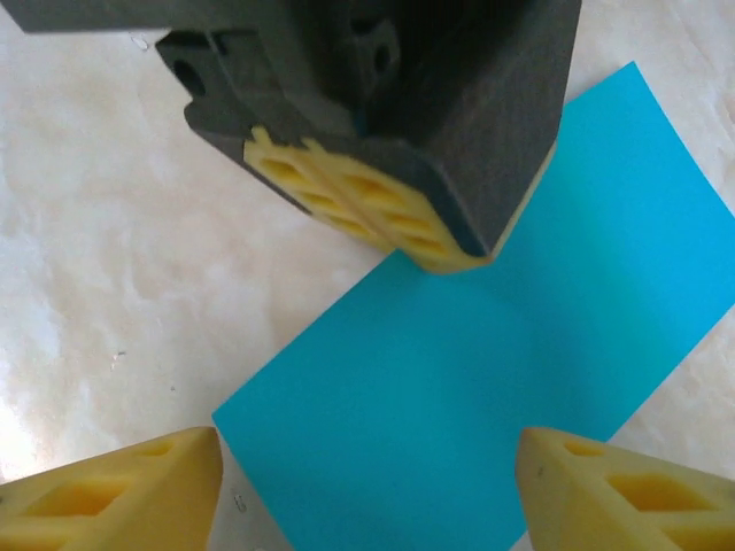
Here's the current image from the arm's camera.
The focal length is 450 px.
- Which direction, left or right, aligns the end effector with the paper seen at (x=493, y=343)? Tell me briefly.
- Looks like right.
- How far ahead along the tool axis is the paper seen at (x=493, y=343) from the TCP? Round it. Tell me briefly.
- 5 cm in the pointing direction.
